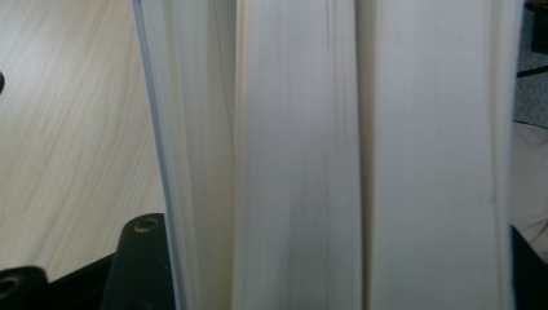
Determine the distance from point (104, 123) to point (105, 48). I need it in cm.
approximately 9.4 cm

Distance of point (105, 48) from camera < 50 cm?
yes

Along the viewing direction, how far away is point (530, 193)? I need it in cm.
approximately 33.4 cm

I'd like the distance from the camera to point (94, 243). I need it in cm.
approximately 27.6 cm

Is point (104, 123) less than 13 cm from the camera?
no

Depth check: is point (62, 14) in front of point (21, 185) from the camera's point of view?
no

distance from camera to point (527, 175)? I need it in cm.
approximately 33.9 cm

